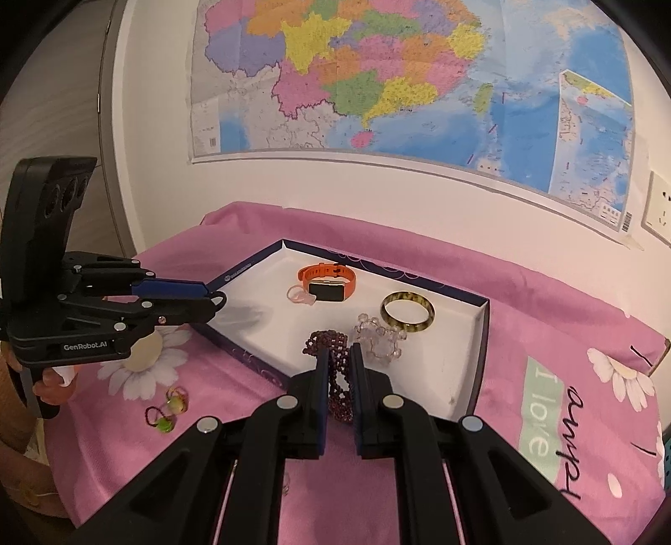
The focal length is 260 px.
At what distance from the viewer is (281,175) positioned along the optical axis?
0.446 metres

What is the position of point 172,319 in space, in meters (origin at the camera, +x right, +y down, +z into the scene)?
(-0.102, 0.018, 0.136)

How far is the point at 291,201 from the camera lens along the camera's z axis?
18.35 inches

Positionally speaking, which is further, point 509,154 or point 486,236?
point 486,236

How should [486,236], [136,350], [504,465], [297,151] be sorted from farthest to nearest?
[297,151] → [486,236] → [136,350] → [504,465]

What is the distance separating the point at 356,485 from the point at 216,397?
137 mm

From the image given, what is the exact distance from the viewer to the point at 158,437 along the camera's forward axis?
15.2 centimetres

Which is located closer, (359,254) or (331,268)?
(331,268)

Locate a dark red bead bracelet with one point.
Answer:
[333,347]

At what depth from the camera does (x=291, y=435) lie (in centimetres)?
6.9

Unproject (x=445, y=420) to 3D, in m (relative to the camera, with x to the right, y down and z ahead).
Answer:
(0.035, 0.042, 0.071)

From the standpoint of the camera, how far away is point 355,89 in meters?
0.295

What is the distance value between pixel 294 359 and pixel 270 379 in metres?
0.034

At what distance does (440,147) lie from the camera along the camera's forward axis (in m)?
0.289

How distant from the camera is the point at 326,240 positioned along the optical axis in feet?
1.418

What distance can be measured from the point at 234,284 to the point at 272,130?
304 mm

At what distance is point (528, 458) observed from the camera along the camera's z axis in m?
0.131

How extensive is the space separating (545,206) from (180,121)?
0.851m
